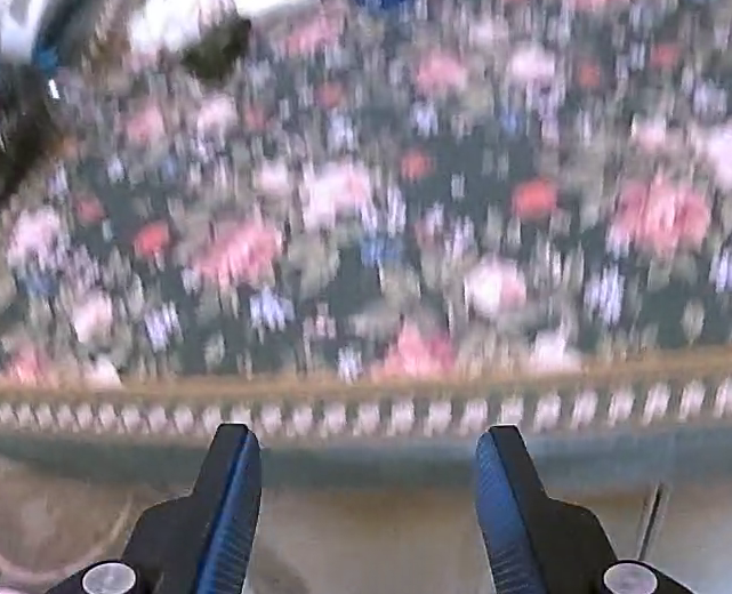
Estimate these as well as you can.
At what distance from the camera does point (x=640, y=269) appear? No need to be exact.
14 in
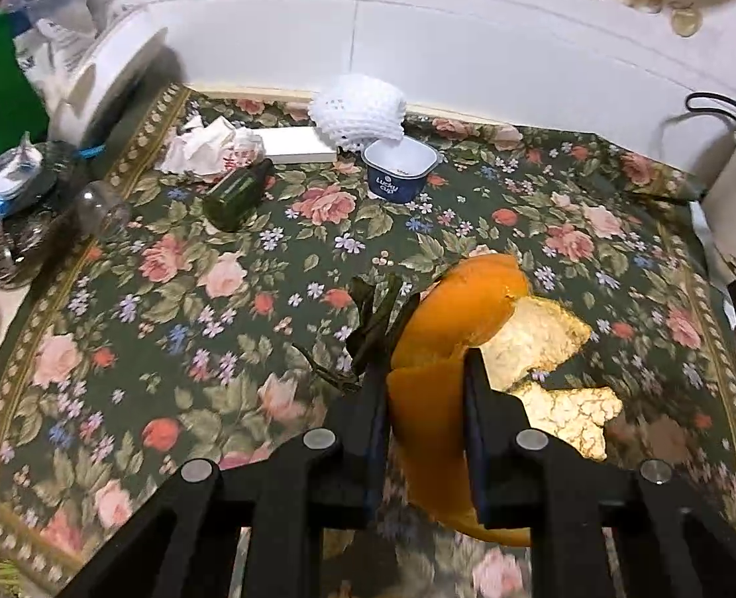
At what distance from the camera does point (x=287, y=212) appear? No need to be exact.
15 in
